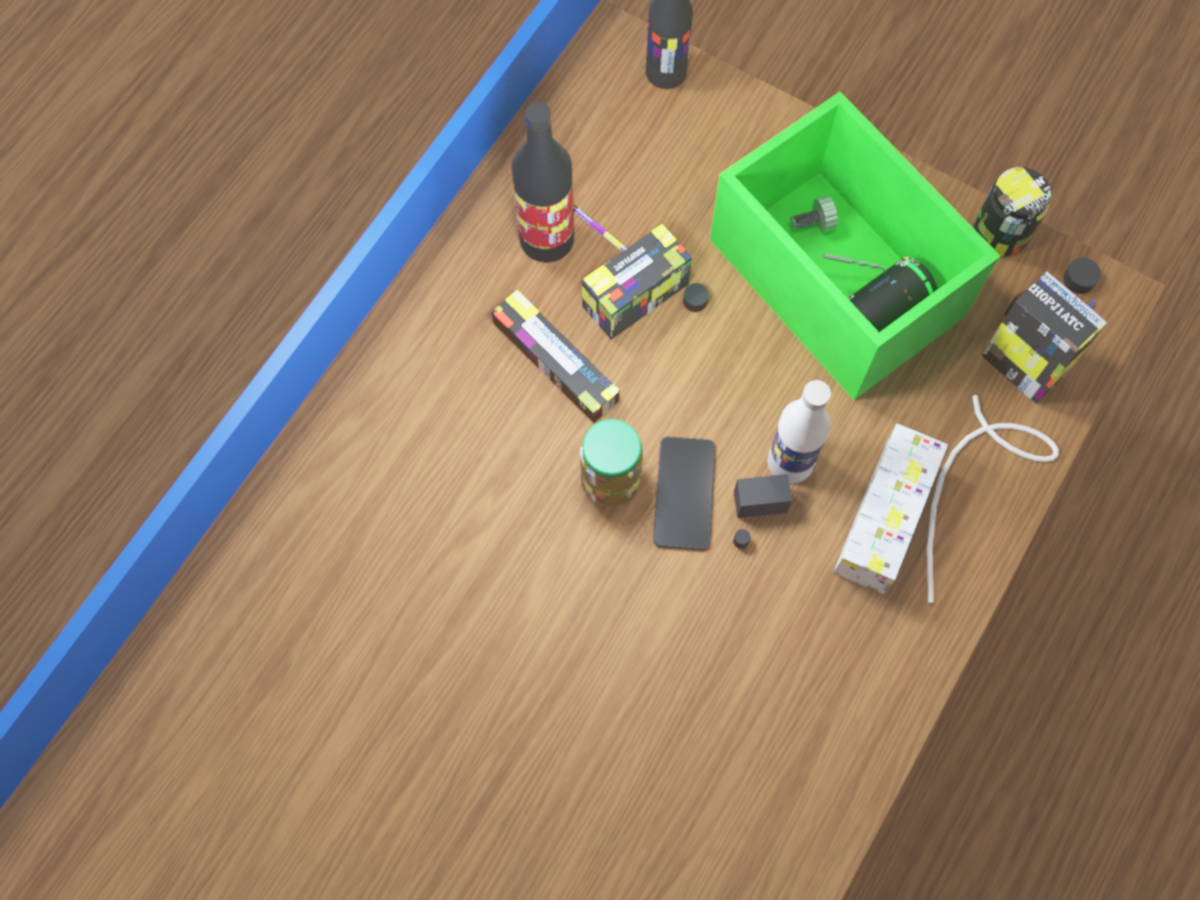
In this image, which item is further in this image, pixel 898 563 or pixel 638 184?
pixel 638 184

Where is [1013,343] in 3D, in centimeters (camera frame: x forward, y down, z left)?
(176.8, -13.5, -52.5)

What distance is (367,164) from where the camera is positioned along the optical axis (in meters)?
2.737

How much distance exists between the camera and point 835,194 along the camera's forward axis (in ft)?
6.339

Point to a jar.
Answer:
[1013, 210]

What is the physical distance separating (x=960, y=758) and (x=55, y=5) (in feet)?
7.566

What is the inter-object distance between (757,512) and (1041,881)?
964mm

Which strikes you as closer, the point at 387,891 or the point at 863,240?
the point at 387,891

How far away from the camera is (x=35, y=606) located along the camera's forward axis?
7.970ft

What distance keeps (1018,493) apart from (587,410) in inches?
22.17

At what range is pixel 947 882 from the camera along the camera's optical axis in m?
2.272

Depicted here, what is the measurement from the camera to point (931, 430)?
71.43 inches

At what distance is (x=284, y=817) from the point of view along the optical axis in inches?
64.74

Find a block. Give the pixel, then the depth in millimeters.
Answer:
(762, 495), 1730 millimeters

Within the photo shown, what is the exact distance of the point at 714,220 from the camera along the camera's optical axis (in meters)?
1.855

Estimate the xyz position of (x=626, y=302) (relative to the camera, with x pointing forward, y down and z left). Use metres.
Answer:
(1.789, -0.190, -0.034)

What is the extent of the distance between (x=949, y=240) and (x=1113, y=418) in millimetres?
958

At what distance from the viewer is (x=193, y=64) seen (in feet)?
9.240
